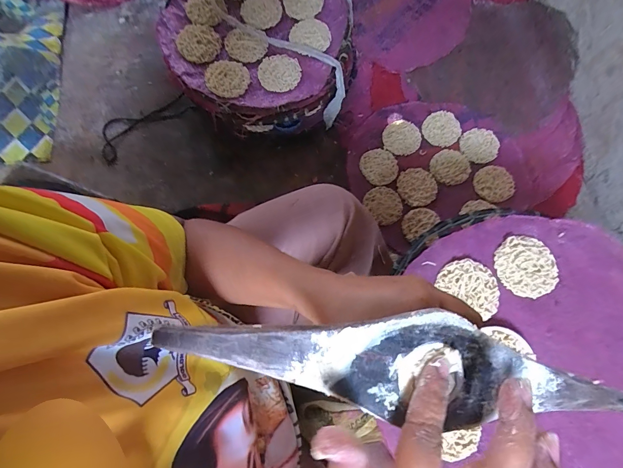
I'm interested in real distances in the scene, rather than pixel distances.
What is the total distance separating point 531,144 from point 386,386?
691 millimetres

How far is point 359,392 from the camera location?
19.1 centimetres

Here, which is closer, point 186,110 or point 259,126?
point 259,126

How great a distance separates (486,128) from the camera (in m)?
0.698

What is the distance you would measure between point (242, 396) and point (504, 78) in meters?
0.775

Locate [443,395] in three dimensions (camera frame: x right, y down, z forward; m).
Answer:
(0.071, 0.087, 0.182)

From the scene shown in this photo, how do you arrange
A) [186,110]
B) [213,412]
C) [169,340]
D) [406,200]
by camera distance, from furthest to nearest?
[186,110]
[406,200]
[213,412]
[169,340]

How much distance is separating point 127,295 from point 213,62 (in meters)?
0.534

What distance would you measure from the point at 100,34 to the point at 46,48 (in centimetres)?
12.1

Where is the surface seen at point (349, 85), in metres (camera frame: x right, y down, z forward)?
(0.081, -0.320, 0.725)

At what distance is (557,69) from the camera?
67.4 centimetres

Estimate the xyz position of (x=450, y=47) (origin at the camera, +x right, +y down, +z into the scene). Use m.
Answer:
(0.305, -0.409, 0.740)

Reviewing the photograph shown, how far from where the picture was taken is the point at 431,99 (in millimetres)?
704

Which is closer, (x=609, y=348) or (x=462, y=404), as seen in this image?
(x=462, y=404)

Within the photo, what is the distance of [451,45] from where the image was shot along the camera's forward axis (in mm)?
739

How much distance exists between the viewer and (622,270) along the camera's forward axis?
16.70 inches

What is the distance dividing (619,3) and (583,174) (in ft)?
0.928

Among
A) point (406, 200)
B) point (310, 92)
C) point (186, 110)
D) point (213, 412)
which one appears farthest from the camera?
point (186, 110)

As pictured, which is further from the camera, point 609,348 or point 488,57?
point 488,57

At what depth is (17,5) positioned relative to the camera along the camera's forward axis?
0.769 metres

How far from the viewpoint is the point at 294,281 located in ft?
0.865

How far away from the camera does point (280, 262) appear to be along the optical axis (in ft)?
0.947

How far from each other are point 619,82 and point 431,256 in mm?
494
